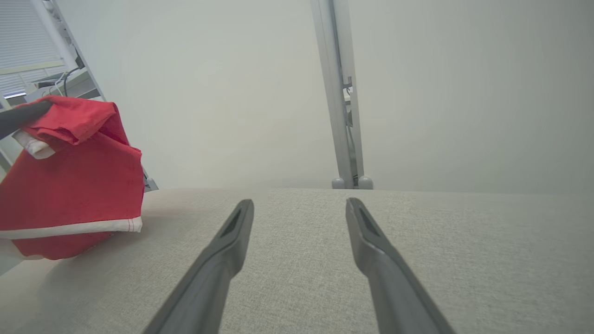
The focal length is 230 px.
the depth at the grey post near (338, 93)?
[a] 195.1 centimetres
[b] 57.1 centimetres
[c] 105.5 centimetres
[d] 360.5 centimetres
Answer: b
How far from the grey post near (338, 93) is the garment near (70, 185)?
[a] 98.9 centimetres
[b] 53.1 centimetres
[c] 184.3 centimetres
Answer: b
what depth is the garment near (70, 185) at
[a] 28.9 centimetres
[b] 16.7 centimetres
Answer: a
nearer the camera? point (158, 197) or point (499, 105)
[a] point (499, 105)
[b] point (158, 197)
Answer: a
